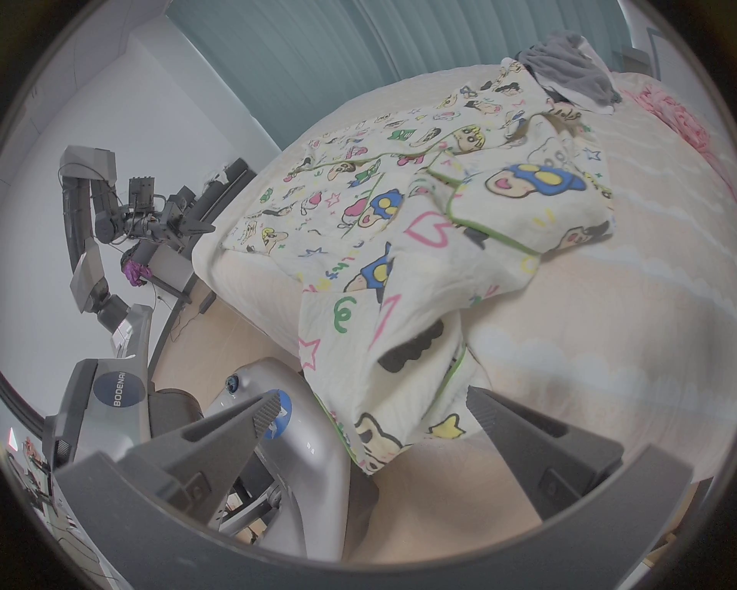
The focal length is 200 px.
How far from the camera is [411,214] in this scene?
0.089 metres

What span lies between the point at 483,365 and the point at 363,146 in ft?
1.129

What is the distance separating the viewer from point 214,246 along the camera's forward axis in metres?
0.437

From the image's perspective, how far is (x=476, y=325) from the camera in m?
0.099

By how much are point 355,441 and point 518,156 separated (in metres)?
0.266

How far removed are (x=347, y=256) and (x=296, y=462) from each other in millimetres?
345

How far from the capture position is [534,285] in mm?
92

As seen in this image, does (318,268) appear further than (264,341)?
No

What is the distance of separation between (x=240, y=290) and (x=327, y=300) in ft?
0.724

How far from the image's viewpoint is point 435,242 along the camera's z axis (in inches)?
2.90

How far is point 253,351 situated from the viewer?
813mm

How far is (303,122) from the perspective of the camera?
5.098 feet

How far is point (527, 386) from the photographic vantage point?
75 mm

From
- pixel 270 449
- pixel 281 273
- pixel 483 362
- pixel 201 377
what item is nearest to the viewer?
pixel 483 362

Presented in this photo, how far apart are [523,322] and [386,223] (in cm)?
12.0

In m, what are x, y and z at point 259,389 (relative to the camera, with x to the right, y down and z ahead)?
(-0.232, 0.201, 0.369)

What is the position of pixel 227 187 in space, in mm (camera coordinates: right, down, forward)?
(-1490, -1140, 1675)

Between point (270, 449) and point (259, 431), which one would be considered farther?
point (270, 449)

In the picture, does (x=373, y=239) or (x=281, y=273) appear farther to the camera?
(x=281, y=273)

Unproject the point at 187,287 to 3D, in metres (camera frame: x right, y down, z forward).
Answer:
(-2.045, -0.087, 1.763)

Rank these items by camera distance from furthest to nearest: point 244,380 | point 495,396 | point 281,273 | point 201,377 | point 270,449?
1. point 201,377
2. point 244,380
3. point 270,449
4. point 281,273
5. point 495,396

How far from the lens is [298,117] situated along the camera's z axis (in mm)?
1498

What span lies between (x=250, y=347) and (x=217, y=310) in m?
0.651
